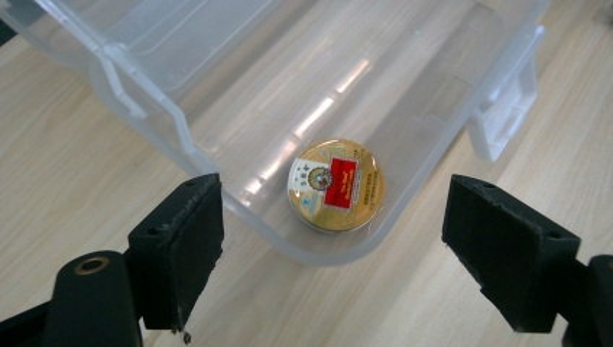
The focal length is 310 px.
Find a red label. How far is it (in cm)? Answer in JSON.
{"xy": [336, 185], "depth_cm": 22.7}
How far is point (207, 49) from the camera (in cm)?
30.0
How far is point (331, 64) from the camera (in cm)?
29.3
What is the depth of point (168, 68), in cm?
29.4
